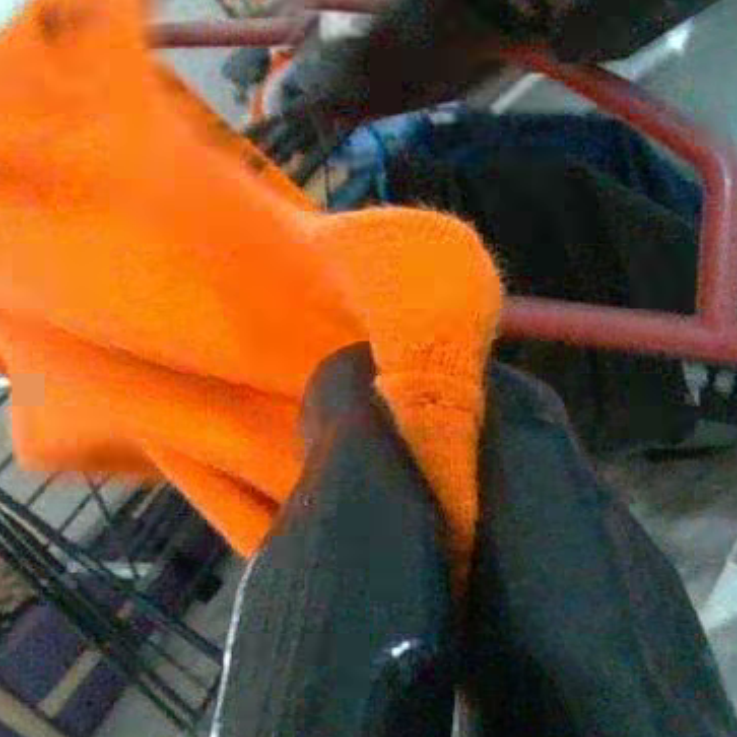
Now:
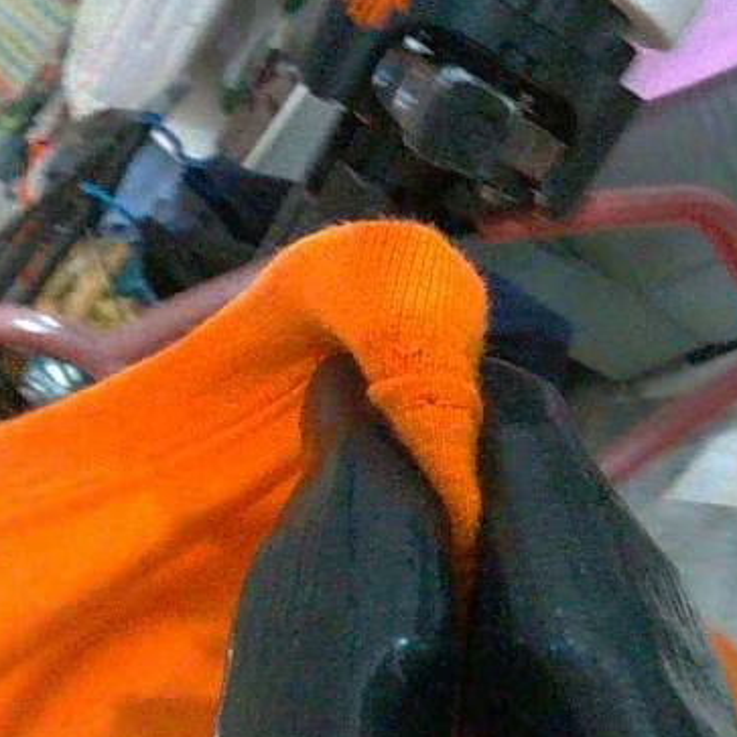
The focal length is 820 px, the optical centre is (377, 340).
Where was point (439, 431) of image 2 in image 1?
moved
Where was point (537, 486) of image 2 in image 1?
on the gripper
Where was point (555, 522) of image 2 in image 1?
on the gripper
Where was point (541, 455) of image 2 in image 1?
on the gripper
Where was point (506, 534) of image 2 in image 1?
on the gripper
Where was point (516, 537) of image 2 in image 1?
on the gripper
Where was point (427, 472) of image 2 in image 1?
on the gripper
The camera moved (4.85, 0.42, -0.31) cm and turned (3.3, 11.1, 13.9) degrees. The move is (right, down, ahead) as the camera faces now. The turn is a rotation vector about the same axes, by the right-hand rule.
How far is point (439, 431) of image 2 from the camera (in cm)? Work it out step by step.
Same point in image 1: it moved, so can't triangulate
Estimated depth ≈ 6.7 cm
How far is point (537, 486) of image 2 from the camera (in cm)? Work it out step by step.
Same point in image 1: it moves with the camera, so can't triangulate
Estimated depth ≈ 6.4 cm
